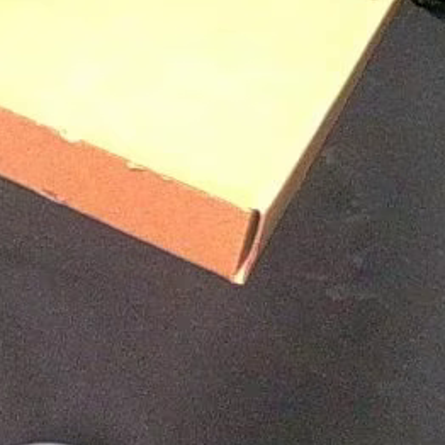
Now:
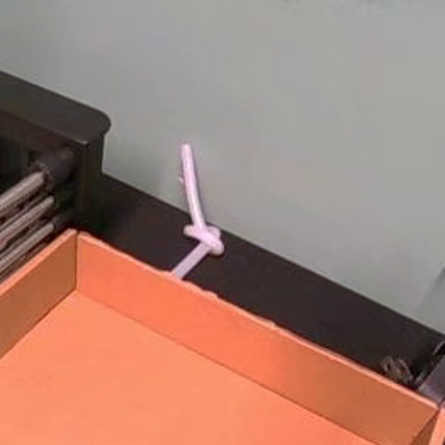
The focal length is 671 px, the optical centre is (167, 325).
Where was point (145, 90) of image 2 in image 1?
out of view
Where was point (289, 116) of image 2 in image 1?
out of view
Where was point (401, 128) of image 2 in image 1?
out of view
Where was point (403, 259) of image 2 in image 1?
out of view
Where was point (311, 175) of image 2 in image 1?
out of view
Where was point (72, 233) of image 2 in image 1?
out of view
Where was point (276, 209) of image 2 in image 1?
out of view
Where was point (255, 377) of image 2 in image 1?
out of view
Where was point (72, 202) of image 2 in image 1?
out of view
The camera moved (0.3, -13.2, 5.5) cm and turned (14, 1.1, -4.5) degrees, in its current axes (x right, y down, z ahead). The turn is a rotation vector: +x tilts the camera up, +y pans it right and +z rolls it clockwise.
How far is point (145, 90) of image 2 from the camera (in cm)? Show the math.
Match in image 1: out of view, so can't triangulate
Depth: about 39.7 cm
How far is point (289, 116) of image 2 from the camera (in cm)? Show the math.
Match in image 1: out of view, so can't triangulate
Depth: about 35.7 cm
